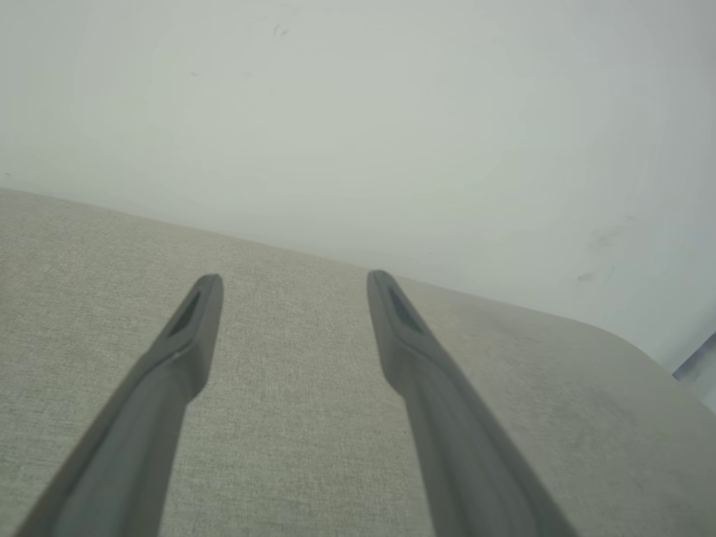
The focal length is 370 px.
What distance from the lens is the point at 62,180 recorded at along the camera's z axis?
53.0 cm

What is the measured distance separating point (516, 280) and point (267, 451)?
71.5 centimetres

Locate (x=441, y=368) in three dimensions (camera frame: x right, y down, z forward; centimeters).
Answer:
(1.6, 2.0, 7.5)

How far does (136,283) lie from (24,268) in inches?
3.51

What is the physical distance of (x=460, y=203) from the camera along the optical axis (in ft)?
2.284

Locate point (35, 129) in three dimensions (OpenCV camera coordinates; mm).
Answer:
(-494, -214, 485)

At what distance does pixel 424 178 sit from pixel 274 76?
0.302m

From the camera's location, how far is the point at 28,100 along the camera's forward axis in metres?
0.464

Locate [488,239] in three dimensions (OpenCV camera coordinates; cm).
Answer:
(25.3, -5.9, 75.0)

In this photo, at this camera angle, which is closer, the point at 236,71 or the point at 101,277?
the point at 101,277

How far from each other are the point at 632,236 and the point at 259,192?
0.774 m

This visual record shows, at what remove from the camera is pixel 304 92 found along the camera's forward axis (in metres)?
0.545

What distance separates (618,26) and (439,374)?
77.8 centimetres

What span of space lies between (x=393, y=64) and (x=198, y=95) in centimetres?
30.0

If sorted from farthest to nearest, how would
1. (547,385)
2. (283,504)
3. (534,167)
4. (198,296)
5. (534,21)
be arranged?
1. (534,167)
2. (534,21)
3. (547,385)
4. (283,504)
5. (198,296)

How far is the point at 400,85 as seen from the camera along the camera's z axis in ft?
1.874

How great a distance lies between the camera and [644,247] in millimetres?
842

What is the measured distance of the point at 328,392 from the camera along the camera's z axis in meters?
0.284

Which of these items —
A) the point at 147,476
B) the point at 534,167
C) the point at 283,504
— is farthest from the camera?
the point at 534,167

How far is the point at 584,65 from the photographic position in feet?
2.030

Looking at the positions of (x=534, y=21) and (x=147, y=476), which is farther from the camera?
(x=534, y=21)

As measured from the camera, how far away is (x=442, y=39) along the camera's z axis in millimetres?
551

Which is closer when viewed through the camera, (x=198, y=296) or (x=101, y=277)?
(x=198, y=296)
